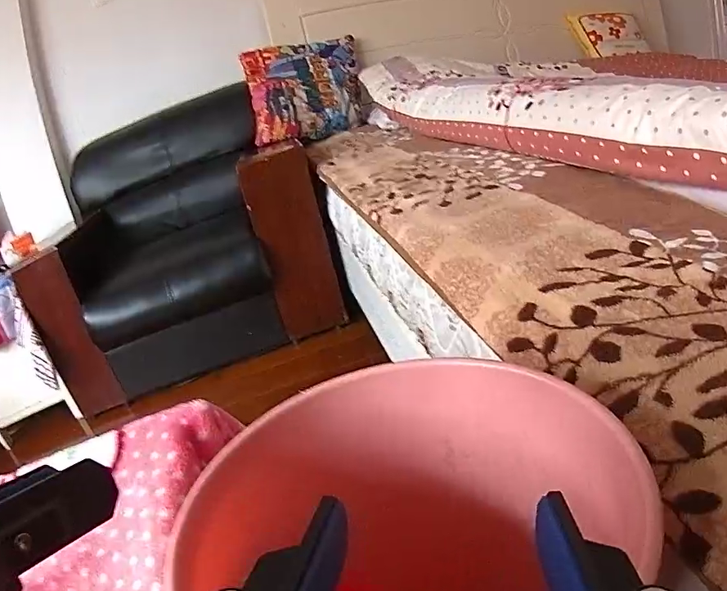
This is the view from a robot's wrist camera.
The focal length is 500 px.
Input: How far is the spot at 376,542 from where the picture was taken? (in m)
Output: That's 0.323 m.
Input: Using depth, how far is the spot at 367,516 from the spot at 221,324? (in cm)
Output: About 114.5 cm apart.
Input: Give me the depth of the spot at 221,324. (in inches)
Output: Somewhere near 54.5 in.
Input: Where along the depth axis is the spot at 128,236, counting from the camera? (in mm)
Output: The depth is 1636 mm.
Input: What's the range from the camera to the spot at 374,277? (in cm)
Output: Depth: 95.2 cm.
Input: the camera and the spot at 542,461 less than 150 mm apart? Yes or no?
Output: no
